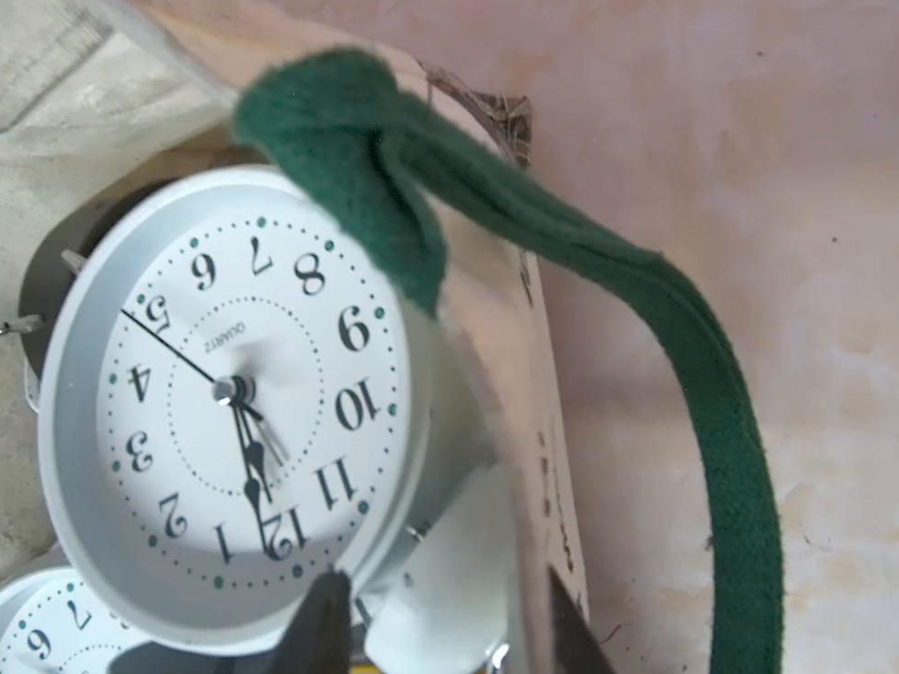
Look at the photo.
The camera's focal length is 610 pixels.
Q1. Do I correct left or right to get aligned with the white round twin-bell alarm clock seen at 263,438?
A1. left

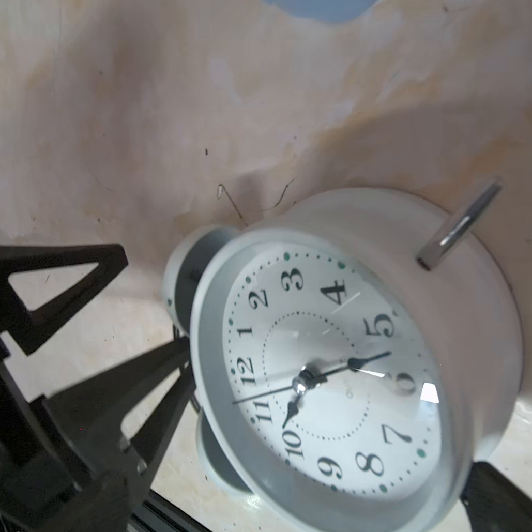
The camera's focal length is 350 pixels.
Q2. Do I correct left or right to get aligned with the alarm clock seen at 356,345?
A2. right

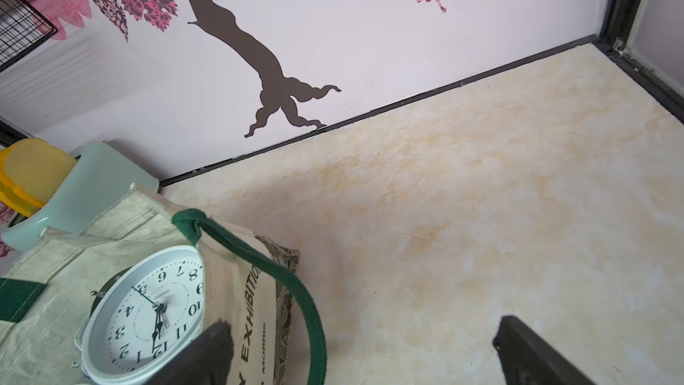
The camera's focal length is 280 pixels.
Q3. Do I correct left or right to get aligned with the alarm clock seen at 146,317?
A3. left

